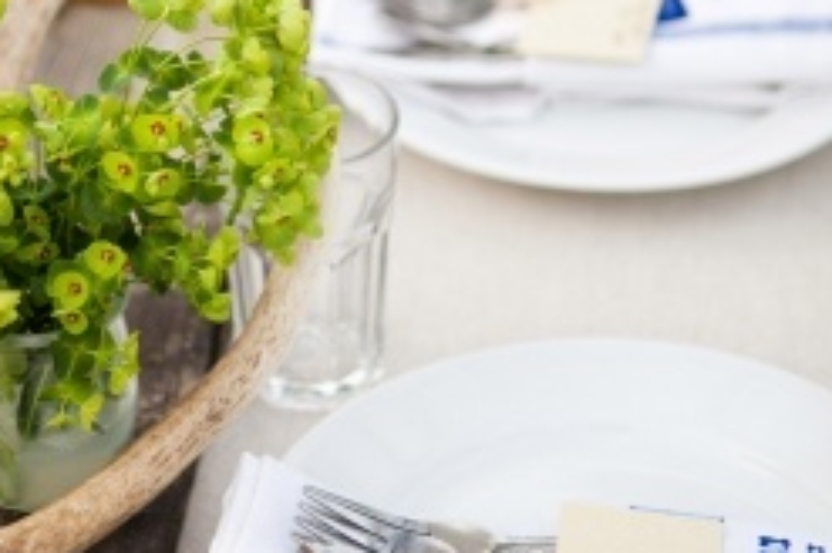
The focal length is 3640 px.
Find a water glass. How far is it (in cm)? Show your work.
Location: (341, 261)
Edges: (308, 409), (375, 85)
Apparent size = sqrt((375 - 308)^2 + (409 - 85)^2) = 331 px
Real size ≈ 12.5 cm
Depth = focal length * real size / apparent size = 3640 * 12.5 / 331 = 137.5 cm
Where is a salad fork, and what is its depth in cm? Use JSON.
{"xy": [426, 527], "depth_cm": 125.2}
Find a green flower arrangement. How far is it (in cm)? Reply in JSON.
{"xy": [1, 197], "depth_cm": 116.8}
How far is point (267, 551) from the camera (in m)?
1.230
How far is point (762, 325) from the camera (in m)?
1.413
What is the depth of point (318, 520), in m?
1.242
